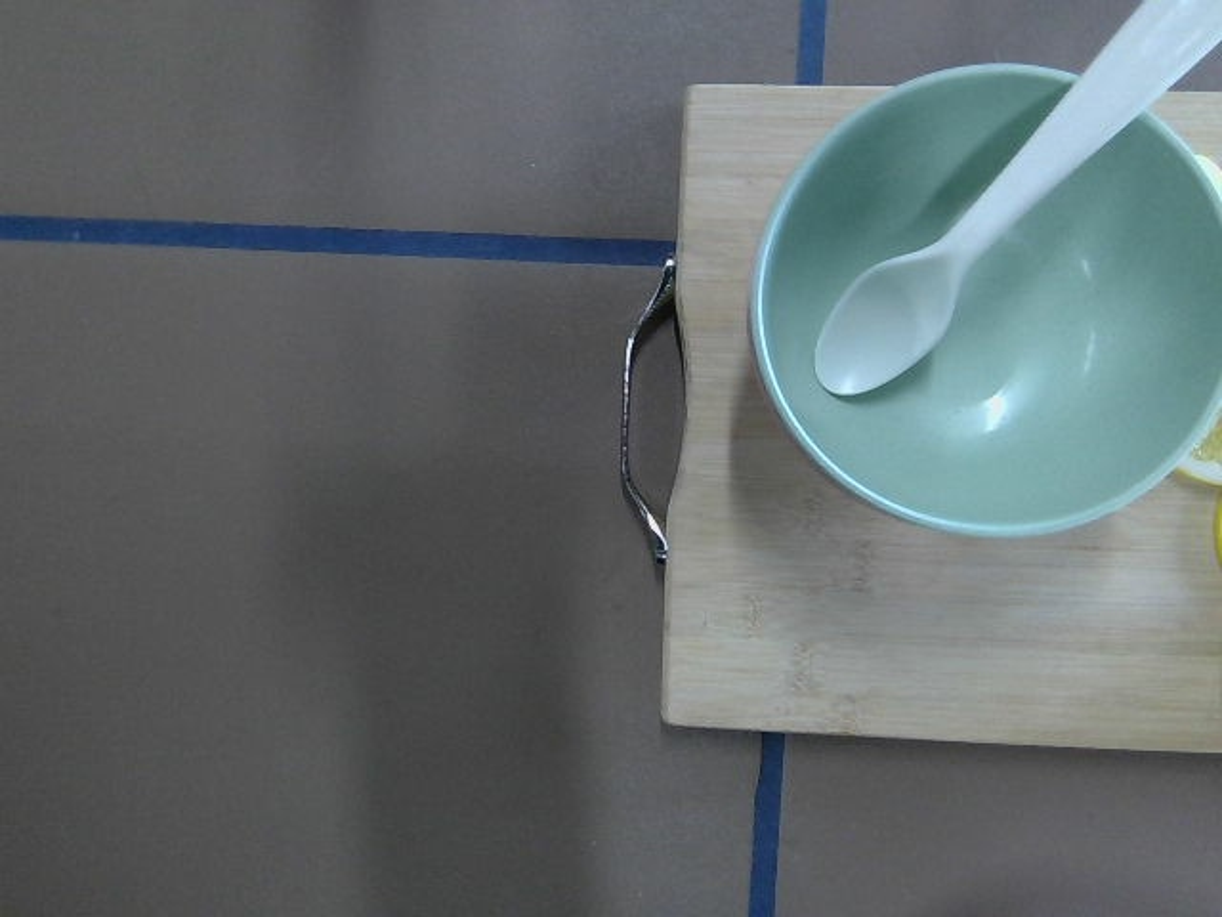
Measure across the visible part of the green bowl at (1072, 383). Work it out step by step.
Real size ≈ 13.6 cm
Edges: (986, 65), (986, 533)
Size in the image = 533 − 65 = 468 px
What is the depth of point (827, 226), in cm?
28.6
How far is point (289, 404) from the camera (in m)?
0.353
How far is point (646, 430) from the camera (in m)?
0.344
